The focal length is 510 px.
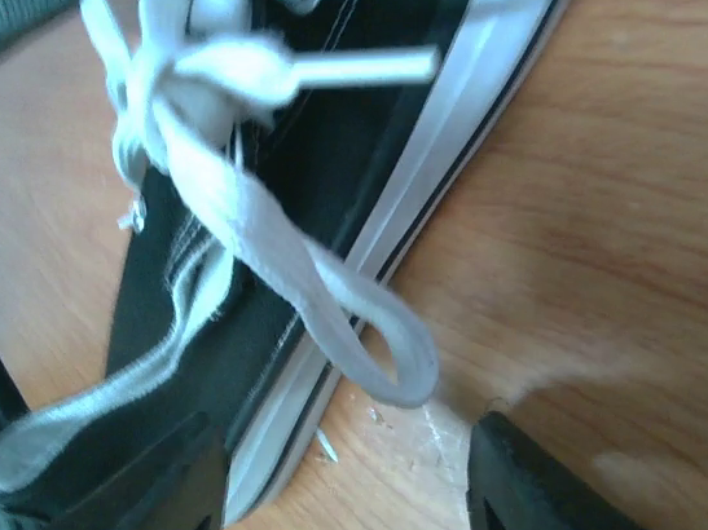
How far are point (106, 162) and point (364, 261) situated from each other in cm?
18.1

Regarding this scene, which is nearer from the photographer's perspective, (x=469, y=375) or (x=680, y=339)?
(x=680, y=339)

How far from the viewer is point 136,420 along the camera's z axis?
128 millimetres

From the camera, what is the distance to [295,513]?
14.0 centimetres

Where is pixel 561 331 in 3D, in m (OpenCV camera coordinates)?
(0.038, 0.012, 0.093)

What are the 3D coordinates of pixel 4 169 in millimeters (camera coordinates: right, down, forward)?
(-254, -69, 357)

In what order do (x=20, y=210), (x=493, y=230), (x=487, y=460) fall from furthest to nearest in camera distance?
(x=20, y=210), (x=493, y=230), (x=487, y=460)

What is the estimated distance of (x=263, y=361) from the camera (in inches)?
4.24

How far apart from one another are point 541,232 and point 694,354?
0.031 m

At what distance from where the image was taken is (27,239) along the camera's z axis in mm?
314

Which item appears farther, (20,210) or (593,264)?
(20,210)

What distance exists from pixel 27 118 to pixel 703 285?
0.372 m

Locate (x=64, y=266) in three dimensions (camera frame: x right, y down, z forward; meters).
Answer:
(-0.156, 0.001, 0.267)

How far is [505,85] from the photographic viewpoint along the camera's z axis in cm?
9.0

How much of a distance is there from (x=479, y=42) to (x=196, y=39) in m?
0.049

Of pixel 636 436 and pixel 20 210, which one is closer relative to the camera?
pixel 636 436

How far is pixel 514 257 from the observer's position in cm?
9.9

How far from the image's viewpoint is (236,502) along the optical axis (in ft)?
0.418

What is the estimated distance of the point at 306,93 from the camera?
103 millimetres

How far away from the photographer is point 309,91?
103 millimetres

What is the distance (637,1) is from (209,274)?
9.6cm

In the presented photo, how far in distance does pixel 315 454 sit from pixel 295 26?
0.343ft

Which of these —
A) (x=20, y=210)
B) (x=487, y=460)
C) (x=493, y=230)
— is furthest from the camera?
(x=20, y=210)
